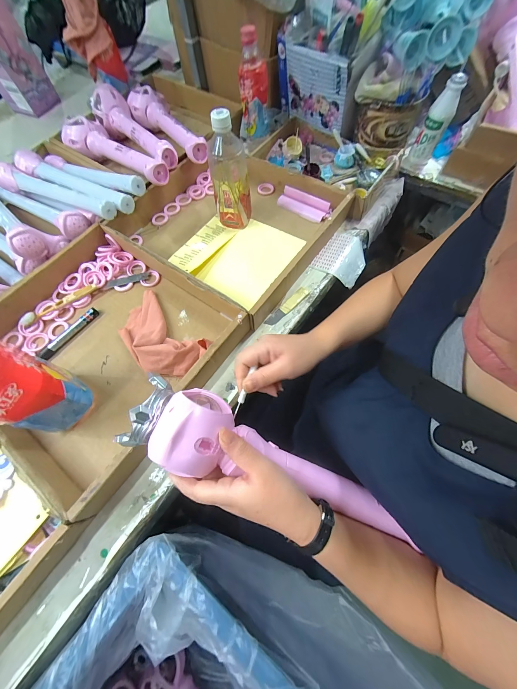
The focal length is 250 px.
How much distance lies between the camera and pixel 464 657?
0.21 meters

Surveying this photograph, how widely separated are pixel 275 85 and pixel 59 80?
76.0cm

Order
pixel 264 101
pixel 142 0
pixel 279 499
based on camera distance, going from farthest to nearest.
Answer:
pixel 142 0 > pixel 264 101 > pixel 279 499

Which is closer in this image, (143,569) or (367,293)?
(143,569)

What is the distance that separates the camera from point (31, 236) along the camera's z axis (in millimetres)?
432

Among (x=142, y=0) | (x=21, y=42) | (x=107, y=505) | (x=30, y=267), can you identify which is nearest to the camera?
(x=107, y=505)

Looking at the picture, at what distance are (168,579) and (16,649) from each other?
0.634 feet

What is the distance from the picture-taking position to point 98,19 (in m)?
0.60

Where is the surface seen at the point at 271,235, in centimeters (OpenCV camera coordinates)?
(2.9, -24.6, 57.1)

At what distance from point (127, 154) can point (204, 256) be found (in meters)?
0.29

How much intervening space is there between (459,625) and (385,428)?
0.17 m

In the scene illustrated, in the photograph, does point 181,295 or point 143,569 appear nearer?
point 143,569

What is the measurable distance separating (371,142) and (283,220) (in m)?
0.28

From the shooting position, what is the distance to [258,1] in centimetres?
49.1

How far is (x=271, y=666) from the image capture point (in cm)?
25.7

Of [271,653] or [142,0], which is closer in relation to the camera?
[271,653]

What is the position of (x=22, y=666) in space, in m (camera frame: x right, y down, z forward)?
(-0.265, 0.362, 0.277)

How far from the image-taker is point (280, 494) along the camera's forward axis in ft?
0.75

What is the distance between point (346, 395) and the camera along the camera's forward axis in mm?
316

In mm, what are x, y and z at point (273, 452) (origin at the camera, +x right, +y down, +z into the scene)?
(16, 118, 272)

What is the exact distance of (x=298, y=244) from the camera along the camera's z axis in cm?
58.3

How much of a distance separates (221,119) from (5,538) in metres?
0.63

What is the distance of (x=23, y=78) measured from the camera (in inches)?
27.63
